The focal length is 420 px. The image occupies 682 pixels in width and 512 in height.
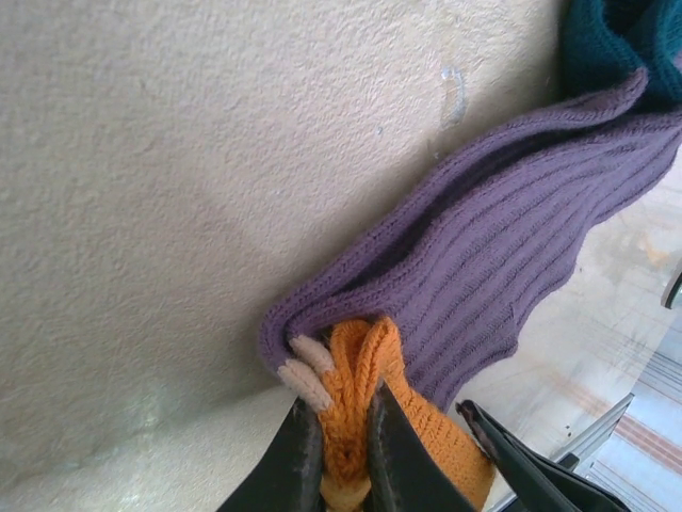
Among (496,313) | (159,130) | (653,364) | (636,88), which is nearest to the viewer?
(159,130)

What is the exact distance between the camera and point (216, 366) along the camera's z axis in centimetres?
8.6

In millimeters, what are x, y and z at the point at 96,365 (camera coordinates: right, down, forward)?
(-41, 19, 69)

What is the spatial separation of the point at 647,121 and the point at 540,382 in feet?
0.584

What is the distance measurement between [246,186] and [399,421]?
0.048 metres

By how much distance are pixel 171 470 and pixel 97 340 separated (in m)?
0.041

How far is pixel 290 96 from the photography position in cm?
7.0

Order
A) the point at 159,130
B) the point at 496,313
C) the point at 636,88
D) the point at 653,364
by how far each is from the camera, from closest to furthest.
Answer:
the point at 159,130 < the point at 636,88 < the point at 496,313 < the point at 653,364

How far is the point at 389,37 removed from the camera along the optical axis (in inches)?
3.05

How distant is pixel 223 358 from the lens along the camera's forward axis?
86mm

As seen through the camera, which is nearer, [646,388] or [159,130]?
[159,130]

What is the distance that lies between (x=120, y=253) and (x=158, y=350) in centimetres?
2.1

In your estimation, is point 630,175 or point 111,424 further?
point 630,175

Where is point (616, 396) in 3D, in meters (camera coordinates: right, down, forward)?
(0.326, 0.166, 0.478)

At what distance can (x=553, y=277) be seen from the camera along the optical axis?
0.491 feet

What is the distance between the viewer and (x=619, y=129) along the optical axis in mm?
116

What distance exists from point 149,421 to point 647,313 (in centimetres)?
43.2

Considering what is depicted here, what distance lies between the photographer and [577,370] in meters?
0.294

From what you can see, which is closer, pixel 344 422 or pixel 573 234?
pixel 344 422

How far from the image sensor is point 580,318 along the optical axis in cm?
24.1

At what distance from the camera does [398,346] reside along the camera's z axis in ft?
0.296

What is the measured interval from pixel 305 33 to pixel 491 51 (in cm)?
5.2

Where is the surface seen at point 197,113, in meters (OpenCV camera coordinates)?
(-0.021, -0.021, 0.062)
